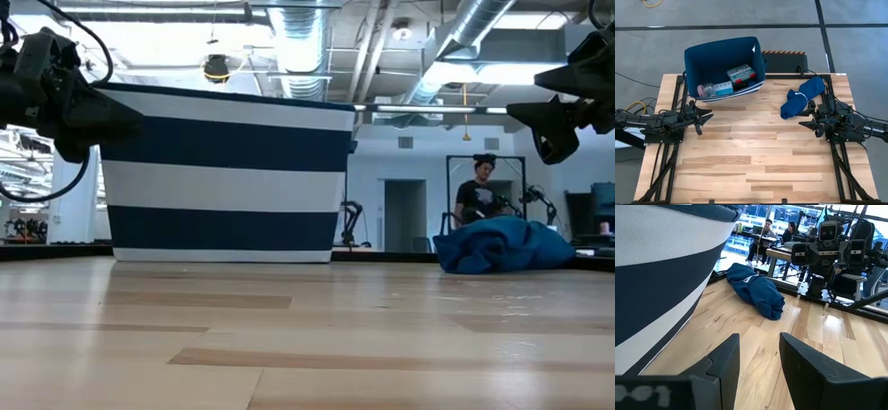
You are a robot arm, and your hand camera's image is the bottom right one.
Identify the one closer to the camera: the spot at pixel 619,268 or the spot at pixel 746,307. the spot at pixel 619,268
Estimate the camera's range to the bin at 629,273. 8.8 centimeters
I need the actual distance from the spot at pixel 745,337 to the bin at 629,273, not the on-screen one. 34.2 centimeters
